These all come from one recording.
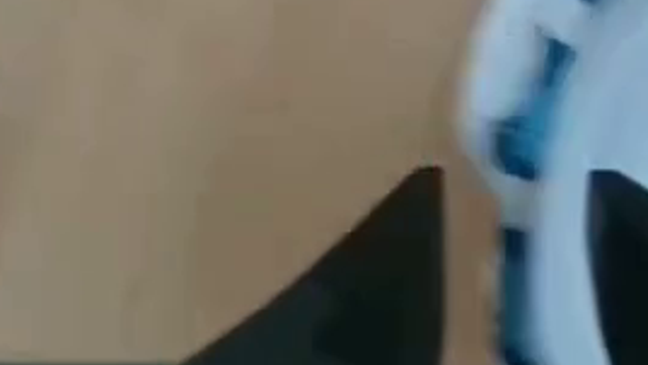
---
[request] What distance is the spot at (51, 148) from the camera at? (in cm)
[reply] 20.0
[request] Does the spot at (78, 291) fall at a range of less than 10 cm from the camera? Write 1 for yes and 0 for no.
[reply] 0
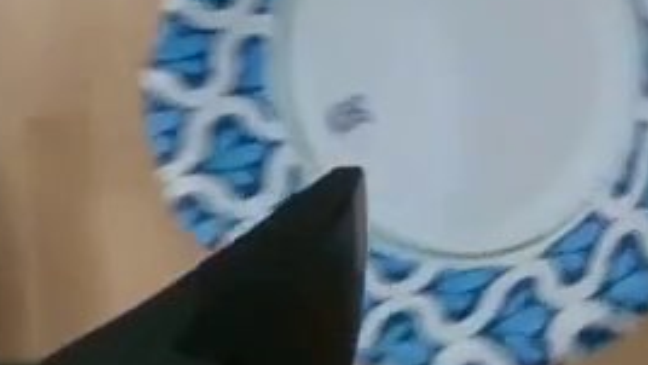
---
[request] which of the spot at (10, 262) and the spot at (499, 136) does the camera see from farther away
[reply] spot at (10, 262)
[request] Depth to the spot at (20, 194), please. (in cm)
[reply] 41.4
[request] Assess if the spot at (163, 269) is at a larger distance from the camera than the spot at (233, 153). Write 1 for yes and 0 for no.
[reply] 1
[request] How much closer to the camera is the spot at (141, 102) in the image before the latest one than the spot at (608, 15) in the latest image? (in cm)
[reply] 3.7
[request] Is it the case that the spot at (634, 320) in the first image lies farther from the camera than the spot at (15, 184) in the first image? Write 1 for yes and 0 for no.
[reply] 0
